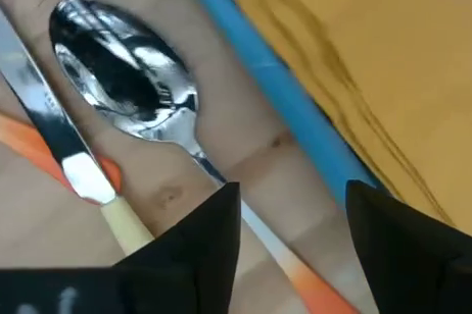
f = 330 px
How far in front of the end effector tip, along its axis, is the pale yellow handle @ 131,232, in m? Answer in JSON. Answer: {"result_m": 0.042}
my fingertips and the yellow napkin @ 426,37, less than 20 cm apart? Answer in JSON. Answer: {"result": true}
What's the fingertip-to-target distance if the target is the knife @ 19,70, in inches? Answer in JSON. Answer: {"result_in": 5.3}
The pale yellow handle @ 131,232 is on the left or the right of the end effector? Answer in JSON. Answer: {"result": "left"}
